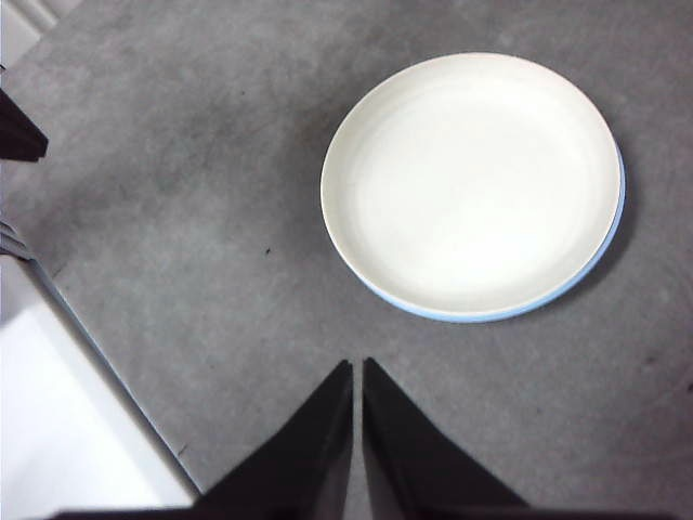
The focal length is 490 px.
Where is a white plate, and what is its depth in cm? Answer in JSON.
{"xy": [472, 190], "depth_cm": 36.1}
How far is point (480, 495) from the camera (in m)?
0.07
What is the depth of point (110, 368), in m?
0.40
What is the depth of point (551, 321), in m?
0.32
